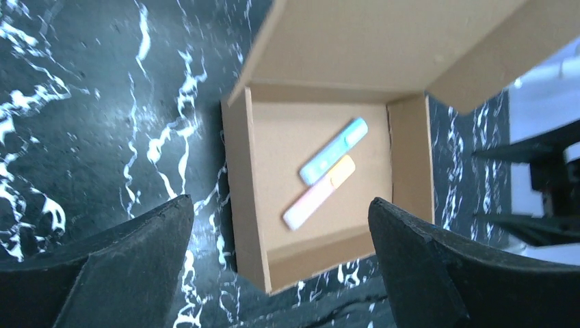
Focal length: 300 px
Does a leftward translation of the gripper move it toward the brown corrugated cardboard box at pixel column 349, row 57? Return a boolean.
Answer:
False
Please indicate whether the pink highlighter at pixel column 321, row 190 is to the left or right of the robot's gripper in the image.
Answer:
right
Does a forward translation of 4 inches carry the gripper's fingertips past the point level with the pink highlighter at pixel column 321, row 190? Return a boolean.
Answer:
False
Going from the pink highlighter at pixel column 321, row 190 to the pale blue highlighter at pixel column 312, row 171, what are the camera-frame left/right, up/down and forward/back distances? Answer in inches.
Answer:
left 0.4, up 0.9, back 0.3
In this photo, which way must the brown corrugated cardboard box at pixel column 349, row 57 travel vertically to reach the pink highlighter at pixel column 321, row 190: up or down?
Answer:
down
